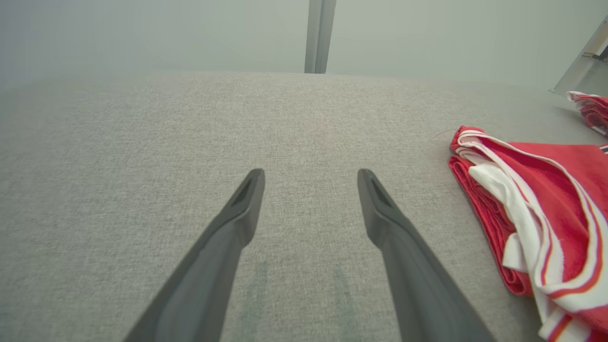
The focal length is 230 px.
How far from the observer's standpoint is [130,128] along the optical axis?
0.751ft

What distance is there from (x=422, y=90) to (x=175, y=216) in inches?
14.77

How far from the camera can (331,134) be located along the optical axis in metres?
0.243

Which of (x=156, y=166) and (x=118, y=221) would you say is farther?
(x=156, y=166)

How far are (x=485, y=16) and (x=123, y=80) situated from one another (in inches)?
36.58

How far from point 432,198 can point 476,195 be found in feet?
0.128

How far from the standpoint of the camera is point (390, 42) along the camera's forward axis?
2.269 feet

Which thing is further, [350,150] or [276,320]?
[350,150]

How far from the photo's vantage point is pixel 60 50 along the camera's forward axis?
1.834ft

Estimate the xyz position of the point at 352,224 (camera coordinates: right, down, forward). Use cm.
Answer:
(3.5, 4.6, 16.9)

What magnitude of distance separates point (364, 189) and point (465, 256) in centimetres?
12.4

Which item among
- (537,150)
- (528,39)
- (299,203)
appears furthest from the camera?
(528,39)

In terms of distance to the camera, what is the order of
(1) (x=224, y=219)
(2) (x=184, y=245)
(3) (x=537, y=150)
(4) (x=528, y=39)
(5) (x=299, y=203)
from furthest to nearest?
(4) (x=528, y=39), (3) (x=537, y=150), (5) (x=299, y=203), (2) (x=184, y=245), (1) (x=224, y=219)

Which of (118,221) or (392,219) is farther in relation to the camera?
(118,221)

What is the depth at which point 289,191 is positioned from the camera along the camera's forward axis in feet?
0.606

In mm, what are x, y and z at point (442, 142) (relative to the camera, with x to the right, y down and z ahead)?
(151, -20, 251)

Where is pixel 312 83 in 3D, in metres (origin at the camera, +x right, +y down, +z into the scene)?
(0.012, -0.117, 0.350)

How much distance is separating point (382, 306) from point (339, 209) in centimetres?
6.8

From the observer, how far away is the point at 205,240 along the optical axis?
0.068 meters

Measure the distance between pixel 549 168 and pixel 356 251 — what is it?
0.637 feet

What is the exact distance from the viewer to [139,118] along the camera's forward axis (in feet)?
0.800

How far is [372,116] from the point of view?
27.9 centimetres

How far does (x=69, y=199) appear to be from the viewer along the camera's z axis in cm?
16.4
